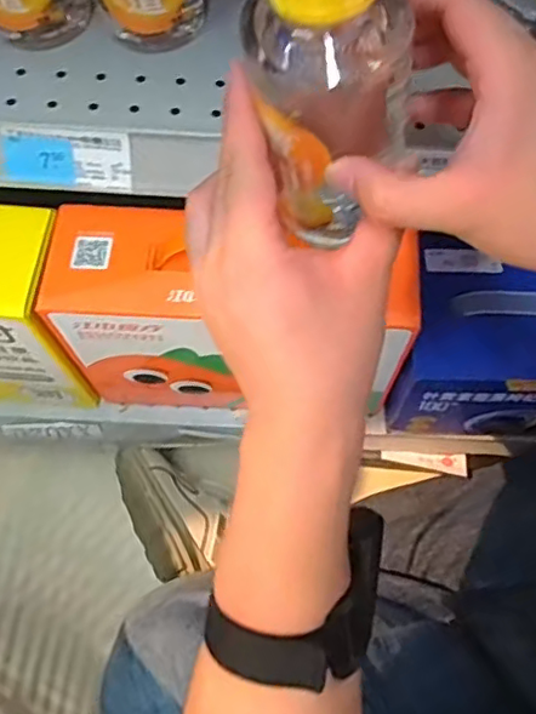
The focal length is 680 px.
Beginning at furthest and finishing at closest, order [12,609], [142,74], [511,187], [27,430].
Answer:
[12,609] > [27,430] > [142,74] > [511,187]

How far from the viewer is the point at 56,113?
414 mm

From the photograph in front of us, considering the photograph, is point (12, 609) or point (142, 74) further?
point (12, 609)

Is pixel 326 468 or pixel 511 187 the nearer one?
pixel 511 187

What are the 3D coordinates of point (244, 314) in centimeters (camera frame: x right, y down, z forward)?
(-0.9, -1.9, 27.9)

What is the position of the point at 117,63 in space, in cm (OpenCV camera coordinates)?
(-9.7, -19.1, 42.5)

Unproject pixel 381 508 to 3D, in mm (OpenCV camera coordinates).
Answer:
(112, 143, 677)

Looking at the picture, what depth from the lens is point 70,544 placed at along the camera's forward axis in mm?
740

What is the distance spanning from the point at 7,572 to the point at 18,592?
0.079 feet

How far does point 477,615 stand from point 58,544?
422 mm

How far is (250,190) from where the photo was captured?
27.4 cm

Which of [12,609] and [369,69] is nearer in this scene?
[369,69]

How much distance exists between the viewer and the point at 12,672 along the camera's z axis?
703 millimetres

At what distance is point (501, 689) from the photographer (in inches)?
22.17

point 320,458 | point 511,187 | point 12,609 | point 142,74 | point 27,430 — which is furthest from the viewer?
point 12,609

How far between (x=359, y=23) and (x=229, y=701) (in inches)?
11.47

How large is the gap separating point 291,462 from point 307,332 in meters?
0.057

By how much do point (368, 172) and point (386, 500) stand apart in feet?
1.528

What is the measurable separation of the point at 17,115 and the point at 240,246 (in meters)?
0.229

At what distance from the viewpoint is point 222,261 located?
0.906 feet

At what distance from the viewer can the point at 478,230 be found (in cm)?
26.9

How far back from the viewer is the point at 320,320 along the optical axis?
0.277 m

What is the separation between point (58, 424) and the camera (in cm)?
64.8
